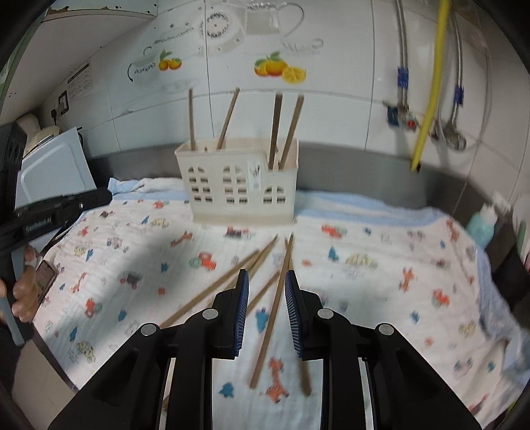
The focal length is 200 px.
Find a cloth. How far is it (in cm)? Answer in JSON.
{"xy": [364, 264], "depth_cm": 28.6}
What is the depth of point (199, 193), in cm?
33.7
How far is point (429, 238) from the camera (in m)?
0.317
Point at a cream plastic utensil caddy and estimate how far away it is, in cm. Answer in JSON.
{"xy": [238, 185], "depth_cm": 31.3}
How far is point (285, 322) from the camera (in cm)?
22.7
